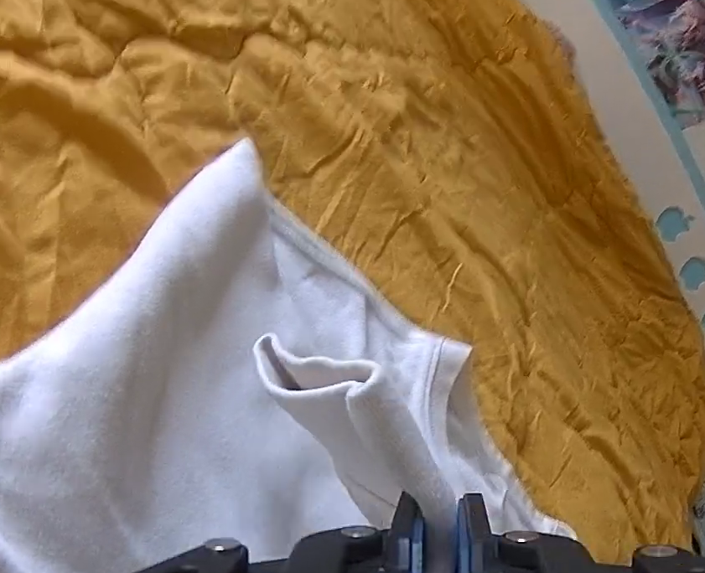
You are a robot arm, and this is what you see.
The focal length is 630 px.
Find a mustard bedspread. Give the pixel, then the depth in centimeters. If something is missing from the image, reply "absent". (17, 58), 20.2 centimetres
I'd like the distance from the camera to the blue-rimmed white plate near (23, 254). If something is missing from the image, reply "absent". absent
